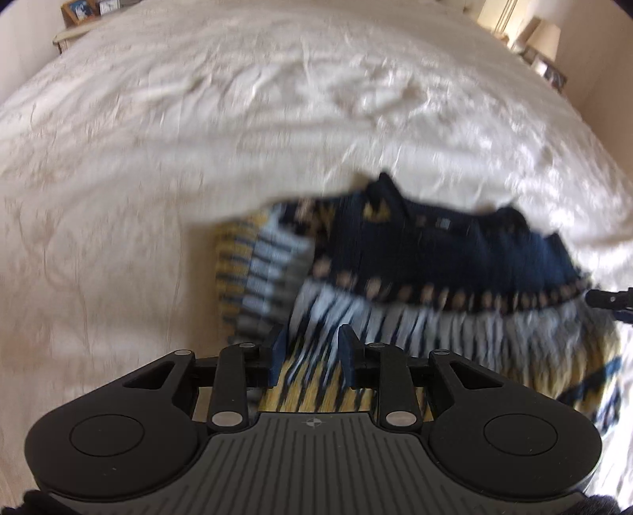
How much distance separates the camera from point (x=93, y=260) (mm)? 177mm
i need the depth for point (x=522, y=242)
Use mm. 243mm
Please tell me the depth of point (x=279, y=314) as seen from the camera. Use mm. 171mm
Along the viewing direction, how far away is point (x=186, y=143) (mm)? 249mm
Say the depth of point (x=448, y=128). Use mm. 352mm
Depth to point (x=310, y=155), please. Use mm. 263mm
What's the distance between point (x=522, y=242) and point (x=186, y=143) (mm)? 349mm
Based on this photo, what's the distance between point (x=448, y=128) and point (x=279, y=314) (mm)? 356mm
